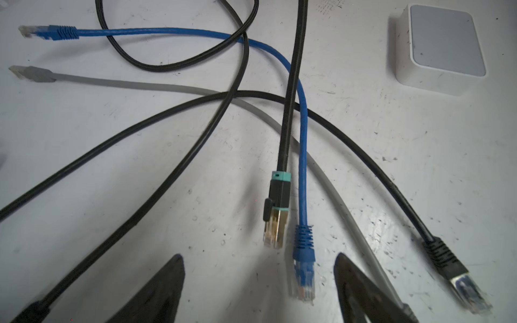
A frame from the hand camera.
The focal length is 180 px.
lateral delta fingertips to the gold plug at (275, 223)
Report lengths in millimetres. No need to be exact.

Right by 12 millimeters

What lateral offset do the fingertips have to make up to be aligned with the blue plug at (303, 268) in millimetres? No need to be exact.

Right by 32 millimeters

How far past the fingertips, in the pointing direction, is the blue plug at (303, 268) in millimetres? No need to be exact.

15 millimeters

Along the direction of approach, how far does the gold plug at (275, 223) lie ahead of the tips in millimetres? No need to be exact.

17 millimeters

